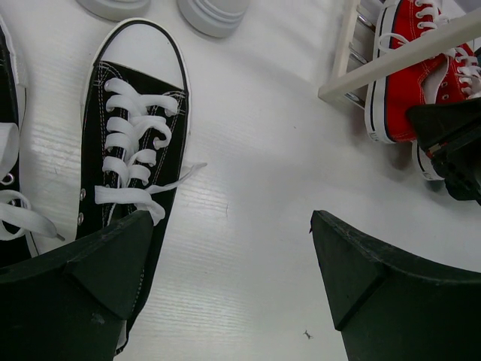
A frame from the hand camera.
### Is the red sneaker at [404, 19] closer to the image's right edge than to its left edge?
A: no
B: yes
B: yes

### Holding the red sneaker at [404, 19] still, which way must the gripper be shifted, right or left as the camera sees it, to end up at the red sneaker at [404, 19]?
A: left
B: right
B: right

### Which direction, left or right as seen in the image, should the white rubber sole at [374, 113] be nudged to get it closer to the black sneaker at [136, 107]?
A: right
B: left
B: left

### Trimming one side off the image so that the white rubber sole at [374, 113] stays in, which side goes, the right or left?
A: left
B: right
A: left

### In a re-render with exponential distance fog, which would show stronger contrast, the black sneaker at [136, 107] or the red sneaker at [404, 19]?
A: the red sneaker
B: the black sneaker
B: the black sneaker

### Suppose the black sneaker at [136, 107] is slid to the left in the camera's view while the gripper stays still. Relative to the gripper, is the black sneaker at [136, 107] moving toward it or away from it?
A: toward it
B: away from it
B: away from it

